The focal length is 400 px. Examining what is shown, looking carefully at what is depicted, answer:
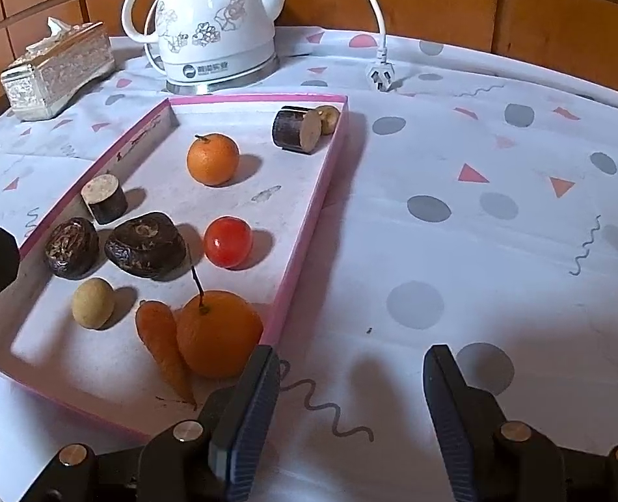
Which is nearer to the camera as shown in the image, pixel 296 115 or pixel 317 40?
pixel 296 115

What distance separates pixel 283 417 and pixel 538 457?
12.6cm

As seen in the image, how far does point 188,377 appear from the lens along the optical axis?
180 millimetres

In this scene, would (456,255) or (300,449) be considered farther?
(456,255)

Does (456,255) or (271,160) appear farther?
(271,160)

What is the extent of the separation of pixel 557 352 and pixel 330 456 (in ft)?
0.428

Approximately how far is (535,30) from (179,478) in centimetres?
55.6

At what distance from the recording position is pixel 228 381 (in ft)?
0.590

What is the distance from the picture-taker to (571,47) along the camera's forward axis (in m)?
0.385

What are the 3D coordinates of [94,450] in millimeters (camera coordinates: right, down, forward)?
(-108, 97, 159)

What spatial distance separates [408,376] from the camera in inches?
7.04

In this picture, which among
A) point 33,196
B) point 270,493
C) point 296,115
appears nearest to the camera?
point 270,493

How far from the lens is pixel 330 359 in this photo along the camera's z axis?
0.188 meters

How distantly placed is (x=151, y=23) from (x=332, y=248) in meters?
0.508

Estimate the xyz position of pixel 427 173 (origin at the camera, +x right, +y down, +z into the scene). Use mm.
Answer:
(90, -60, 296)

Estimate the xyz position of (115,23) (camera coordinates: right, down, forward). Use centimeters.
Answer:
(-39.0, -43.6, 62.4)

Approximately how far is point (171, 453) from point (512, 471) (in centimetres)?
6.9

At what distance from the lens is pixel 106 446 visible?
16.1 centimetres

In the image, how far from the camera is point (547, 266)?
22.3 cm

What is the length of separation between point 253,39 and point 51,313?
0.369m

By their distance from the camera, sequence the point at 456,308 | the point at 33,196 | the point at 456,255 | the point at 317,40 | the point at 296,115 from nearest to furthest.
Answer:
the point at 456,308 → the point at 456,255 → the point at 296,115 → the point at 33,196 → the point at 317,40

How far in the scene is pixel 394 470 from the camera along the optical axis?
147 mm

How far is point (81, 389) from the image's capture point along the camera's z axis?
0.593 feet
